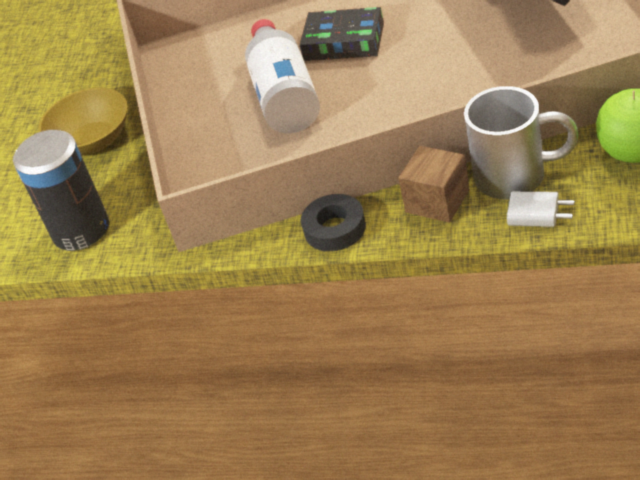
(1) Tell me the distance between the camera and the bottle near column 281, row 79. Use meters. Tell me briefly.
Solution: I'd estimate 1.34 m.
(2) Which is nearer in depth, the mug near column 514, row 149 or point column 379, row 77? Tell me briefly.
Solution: Going with the mug near column 514, row 149.
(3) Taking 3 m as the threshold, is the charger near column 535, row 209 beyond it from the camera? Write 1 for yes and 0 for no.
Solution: 0
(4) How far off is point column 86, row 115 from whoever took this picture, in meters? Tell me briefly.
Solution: 1.46 m, roughly.
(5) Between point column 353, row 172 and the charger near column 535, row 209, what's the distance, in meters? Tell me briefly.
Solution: Roughly 0.19 m.
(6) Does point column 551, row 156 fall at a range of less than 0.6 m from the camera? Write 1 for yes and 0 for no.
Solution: 0
